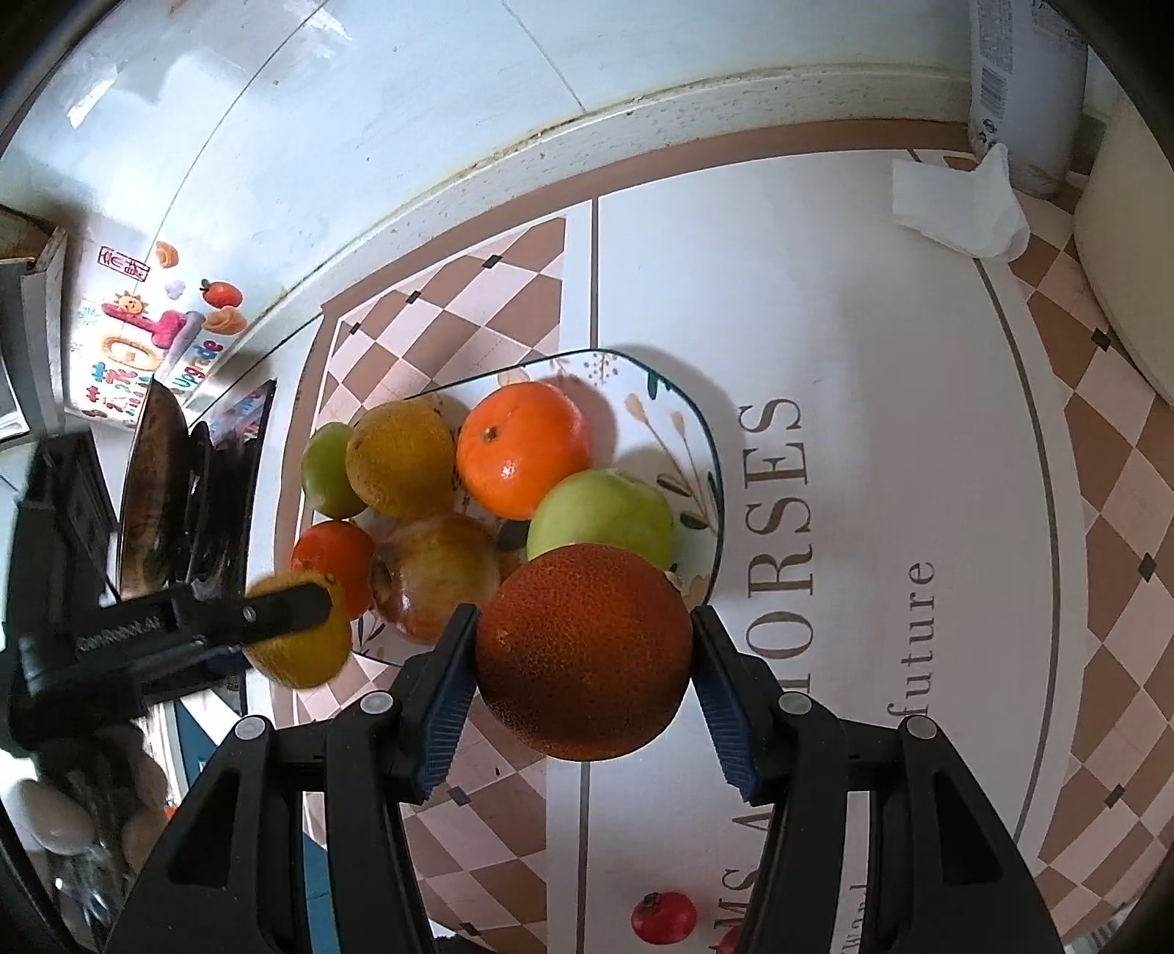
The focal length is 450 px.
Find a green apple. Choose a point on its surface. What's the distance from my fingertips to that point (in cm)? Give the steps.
Where the fingertips would meet: pixel (588, 623), depth ≈ 12.9 cm
Green apple: pixel (613, 508), depth ≈ 15.2 cm
Ahead = object depth − fingertip depth = 15.2 − 12.9 = 2.3 cm
Right of the fingertips ≈ 0.9 cm
Down from the fingertips ≈ -3.3 cm
Total distance = √(ahead² + right² + down²) = √(2.3² + 0.9² + (-3.3)²) = 4.1 cm
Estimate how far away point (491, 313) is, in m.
0.278
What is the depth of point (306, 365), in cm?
39.7
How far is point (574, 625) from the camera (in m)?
0.085
